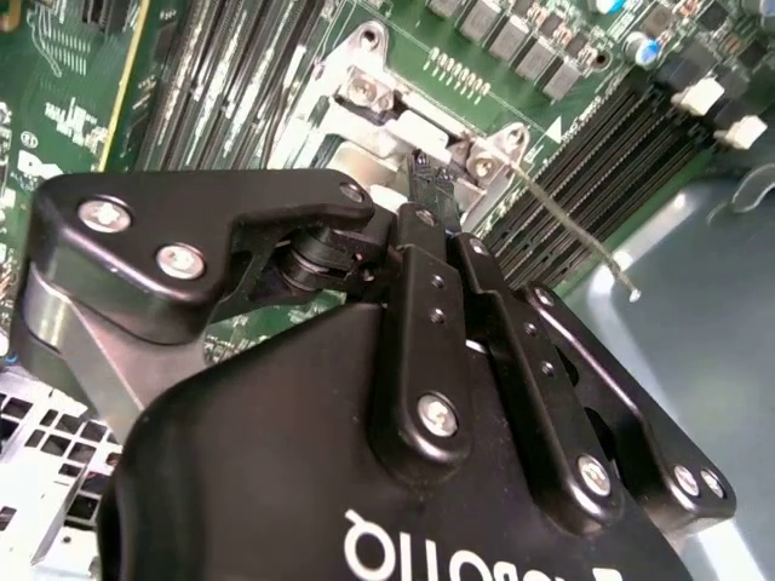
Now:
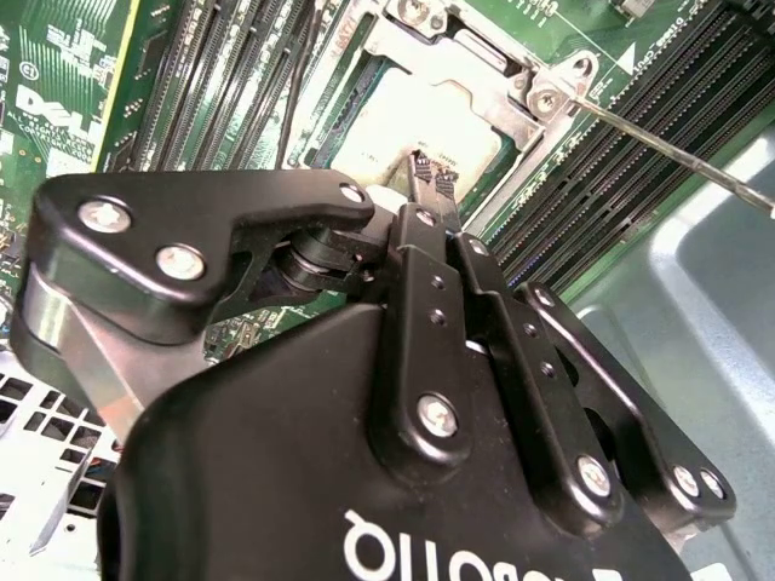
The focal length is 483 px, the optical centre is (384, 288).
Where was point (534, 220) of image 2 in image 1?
hidden
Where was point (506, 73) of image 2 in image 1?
[449, 142]
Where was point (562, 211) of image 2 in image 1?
[507, 256]
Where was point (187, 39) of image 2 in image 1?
[167, 114]
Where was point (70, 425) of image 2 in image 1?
[68, 441]
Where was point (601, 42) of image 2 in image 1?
[531, 116]
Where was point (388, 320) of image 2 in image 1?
on the gripper
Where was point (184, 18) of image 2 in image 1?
[165, 97]
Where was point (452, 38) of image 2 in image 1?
[397, 118]
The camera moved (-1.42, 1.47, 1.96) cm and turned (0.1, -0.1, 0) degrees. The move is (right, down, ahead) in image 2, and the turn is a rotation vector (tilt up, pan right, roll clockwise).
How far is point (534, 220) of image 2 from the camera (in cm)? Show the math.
Match in image 1: hidden, so can't triangulate
Depth by eye ≈ 17.0 cm
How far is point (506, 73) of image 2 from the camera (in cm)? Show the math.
Match in image 1: (449, 142)
Lens distortion: small
Corrected for the turn = (449, 142) rotated by (-0.1, 0.1, 0) degrees = (450, 143)
Shift in y = 143 - 73 = 70 px
Pixels from centre = 143 - 288 = -145 px
Depth = (focal length × move down - pixels from centre × move ahead) / shift = (483 × 1.47 - (-145) × 1.96) / 70 = (710.01 - (-284.2)) / 70 = 994.21 / 70 = 14.2 cm
